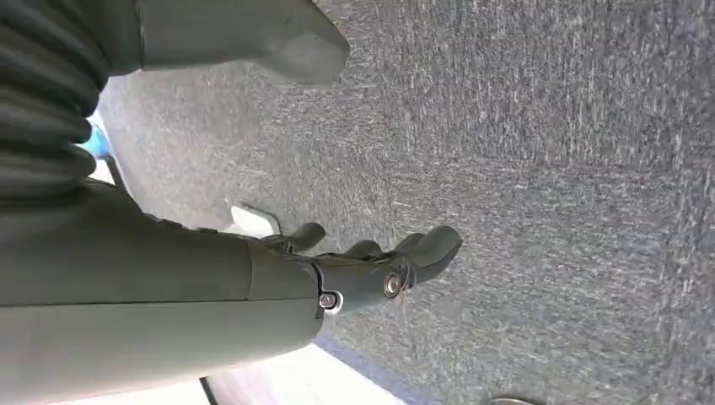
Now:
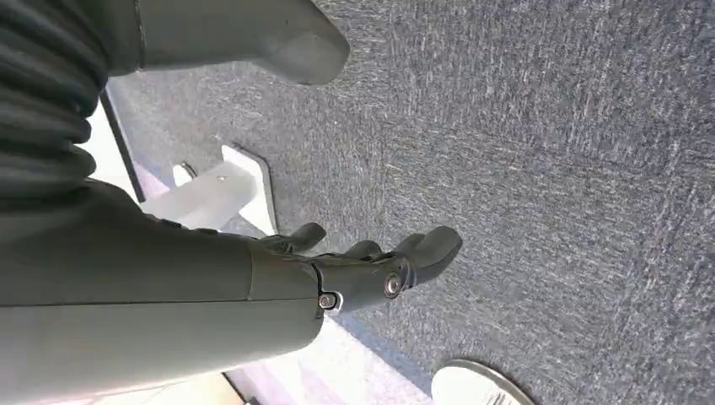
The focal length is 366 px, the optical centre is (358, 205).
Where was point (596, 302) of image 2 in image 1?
[633, 314]
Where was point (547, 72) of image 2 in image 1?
[536, 89]
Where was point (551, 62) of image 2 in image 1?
[538, 79]
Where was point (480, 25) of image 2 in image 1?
[463, 57]
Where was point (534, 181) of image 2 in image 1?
[543, 196]
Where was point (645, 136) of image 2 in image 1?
[645, 134]
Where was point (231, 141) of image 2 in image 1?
[239, 202]
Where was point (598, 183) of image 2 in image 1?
[608, 188]
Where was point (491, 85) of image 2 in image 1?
[484, 110]
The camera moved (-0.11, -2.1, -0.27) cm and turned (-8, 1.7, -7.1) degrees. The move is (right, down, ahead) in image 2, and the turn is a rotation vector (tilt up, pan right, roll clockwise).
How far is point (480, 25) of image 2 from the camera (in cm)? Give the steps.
Match in image 1: (463, 57)
Lens distortion: small
With the camera's turn undone = (463, 57) rotated by (8, -1.7, 7.1) degrees = (480, 10)
Disparity in y = 10 − 25 = -15 px
Pixels from centre = 10 − 205 = -195 px
Depth = (focal length × move down − pixels from centre × move ahead) ÷ disparity = (366 × (-2.1) − (-195) × (-0.27)) ÷ (-15) = (-768.6 − 52.65) ÷ (-15) = -821.25 ÷ (-15) = 54.8 cm
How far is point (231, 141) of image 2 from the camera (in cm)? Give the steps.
Match in image 1: (239, 202)
Lens distortion: small
With the camera's turn undone = (239, 202) rotated by (8, -1.7, 7.1) degrees = (230, 134)
Disparity in y = 134 − 141 = -7 px, too small to triangulate
Depth ≈ 129.3 cm
